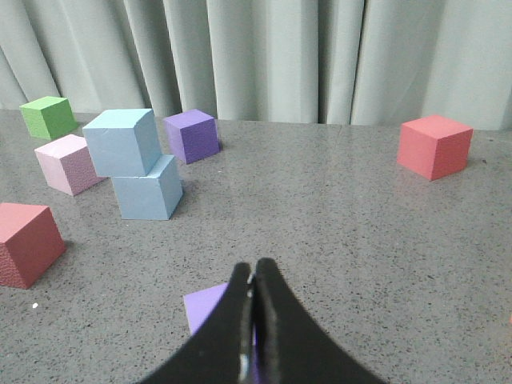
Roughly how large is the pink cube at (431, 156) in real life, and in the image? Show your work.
Real span ~ 9.0 cm
Endpoints: (427, 179), (439, 116)
Apparent span = sqrt((439 - 427)**2 + (179 - 116)**2) = 64 px
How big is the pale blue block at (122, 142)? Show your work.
Real span ~ 8.0 cm
Endpoints: (87, 144), (158, 141)
Apparent span = sqrt((158 - 87)**2 + (144 - 141)**2) = 71 px
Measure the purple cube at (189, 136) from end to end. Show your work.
Real span ~ 8.0 cm
Endpoints: (168, 143), (216, 128)
Apparent span = sqrt((216 - 168)**2 + (143 - 128)**2) = 50 px
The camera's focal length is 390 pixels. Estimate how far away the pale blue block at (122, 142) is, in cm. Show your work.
Depth = focal length * real span / apparent span = 390 * 8.0 / 71 = 43.9 cm
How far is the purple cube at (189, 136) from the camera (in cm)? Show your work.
Depth = focal length * real span / apparent span = 390 * 8.0 / 50 = 62.4 cm
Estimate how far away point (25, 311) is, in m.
0.37
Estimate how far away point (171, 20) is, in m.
0.70
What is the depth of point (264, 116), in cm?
76.6
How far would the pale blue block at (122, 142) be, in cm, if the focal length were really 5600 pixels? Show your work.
Depth = focal length * real span / apparent span = 5600 * 8.0 / 71 = 631.0 cm
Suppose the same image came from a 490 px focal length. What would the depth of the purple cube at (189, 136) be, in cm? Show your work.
Depth = focal length * real span / apparent span = 490 * 8.0 / 50 = 78.4 cm
